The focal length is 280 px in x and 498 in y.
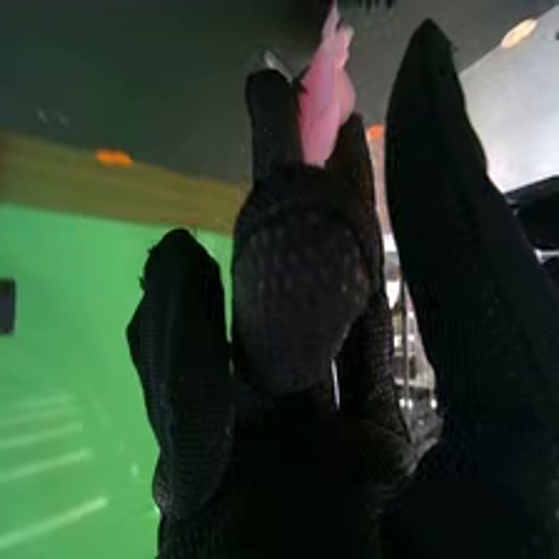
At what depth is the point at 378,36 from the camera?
12.5cm

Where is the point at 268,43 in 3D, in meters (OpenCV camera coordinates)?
(-0.006, -0.059, 0.126)

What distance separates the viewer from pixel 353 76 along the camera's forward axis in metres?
0.14

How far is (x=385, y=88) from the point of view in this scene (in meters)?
0.15

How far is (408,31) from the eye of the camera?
123 mm

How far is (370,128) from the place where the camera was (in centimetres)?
18.4

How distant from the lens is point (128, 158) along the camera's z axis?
0.20 metres

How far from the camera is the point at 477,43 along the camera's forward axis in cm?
13.4

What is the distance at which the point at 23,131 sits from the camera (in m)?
0.17

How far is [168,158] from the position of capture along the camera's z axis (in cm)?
20.4
